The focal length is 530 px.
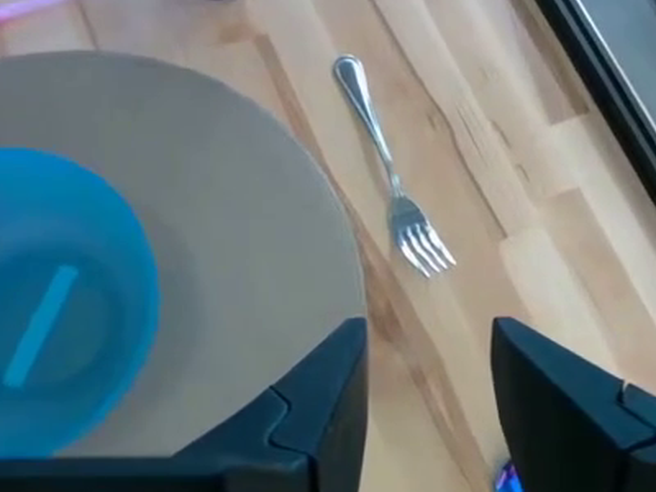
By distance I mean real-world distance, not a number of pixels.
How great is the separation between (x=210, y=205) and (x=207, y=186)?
0.59 inches

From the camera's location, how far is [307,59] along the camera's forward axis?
0.417 m

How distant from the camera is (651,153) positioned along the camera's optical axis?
0.390 metres

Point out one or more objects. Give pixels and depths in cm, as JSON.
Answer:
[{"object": "fork", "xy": [392, 173], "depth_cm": 39.1}]

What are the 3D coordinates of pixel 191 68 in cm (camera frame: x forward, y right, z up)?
(41.0, -10.0, 13.2)

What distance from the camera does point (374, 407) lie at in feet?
1.128

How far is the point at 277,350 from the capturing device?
1.150 ft

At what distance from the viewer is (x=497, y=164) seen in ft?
1.310

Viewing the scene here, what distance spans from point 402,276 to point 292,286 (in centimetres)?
7.6

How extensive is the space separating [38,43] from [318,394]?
1.405 feet

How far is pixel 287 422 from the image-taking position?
65 millimetres

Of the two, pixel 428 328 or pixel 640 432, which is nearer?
pixel 640 432

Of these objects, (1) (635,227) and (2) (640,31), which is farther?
(2) (640,31)

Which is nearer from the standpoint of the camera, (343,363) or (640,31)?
(343,363)

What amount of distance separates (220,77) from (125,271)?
162mm

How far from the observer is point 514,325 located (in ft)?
0.318

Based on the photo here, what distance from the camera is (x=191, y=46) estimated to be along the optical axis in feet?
1.363

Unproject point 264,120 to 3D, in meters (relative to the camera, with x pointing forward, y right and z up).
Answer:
(0.399, -0.045, 0.091)
